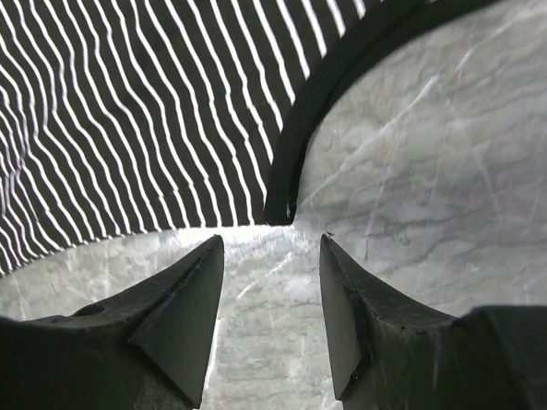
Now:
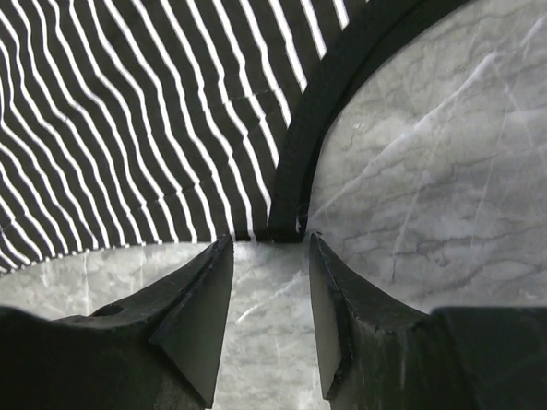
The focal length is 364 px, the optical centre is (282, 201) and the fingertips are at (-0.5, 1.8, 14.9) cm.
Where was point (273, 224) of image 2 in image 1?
[268, 211]
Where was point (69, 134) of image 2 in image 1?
[100, 138]
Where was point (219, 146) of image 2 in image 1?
[225, 147]
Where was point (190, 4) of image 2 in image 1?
[204, 35]
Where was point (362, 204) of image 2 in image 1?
[341, 194]
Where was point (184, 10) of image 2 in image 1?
[199, 40]
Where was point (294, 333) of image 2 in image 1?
[286, 306]
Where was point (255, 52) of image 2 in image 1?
[255, 73]
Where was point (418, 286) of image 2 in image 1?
[386, 262]
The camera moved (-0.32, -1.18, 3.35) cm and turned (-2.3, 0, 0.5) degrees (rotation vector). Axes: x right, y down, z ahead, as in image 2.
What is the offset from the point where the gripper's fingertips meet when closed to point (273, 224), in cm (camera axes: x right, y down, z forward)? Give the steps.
In image 1: (268, 211)
Lens distortion: small
Without the rotation = (268, 211) rotated by (2.3, 0, -0.5) degrees = (268, 197)
Disparity in y = 197 - 224 = -27 px
Pixels from centre = 197 - 201 = -4 px
Depth = (focal length * move down - pixels from centre * move ahead) / disparity = (364 * (-1.18) - (-4) * 3.35) / (-27) = (-429.52 - (-13.4)) / (-27) = -416.12 / (-27) = 15.4 cm
Right of the camera = (x - centre x) * depth / focal length = (273 - 282) * 15.4 / 364 = -0.4 cm
Down from the camera = (y - centre y) * depth / focal length = (224 - 201) * 15.4 / 364 = 1.0 cm
From the fingertips = (right, down, depth) - fingertips = (-0.4, 1.0, 15.4) - (-0.5, 1.8, 14.9) = (0.1, -0.8, 0.5) cm
Between the fingers? maybe
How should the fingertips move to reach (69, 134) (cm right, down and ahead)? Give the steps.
In image 1: (100, 138)
Lens distortion: small
Without the rotation = (100, 138) rotated by (2.3, 0, -0.5) degrees = (98, 124)
Disparity in x = 98 - 69 = 29 px
Pixels from centre = 98 - 282 = -184 px
Depth = (focal length * move right - pixels from centre * move ahead) / disparity = (364 * (-0.32) - (-184) * 3.35) / 29 = (-116.48 - (-616.4)) / 29 = 499.92 / 29 = 17.2 cm
Right of the camera = (x - centre x) * depth / focal length = (69 - 282) * 17.2 / 364 = -10.1 cm
Down from the camera = (y - centre y) * depth / focal length = (134 - 201) * 17.2 / 364 = -3.2 cm
From the fingertips = (right, down, depth) - fingertips = (-10.1, -3.2, 17.2) - (-0.5, 1.8, 14.9) = (-9.6, -5.0, 2.3) cm
Between the fingers? no
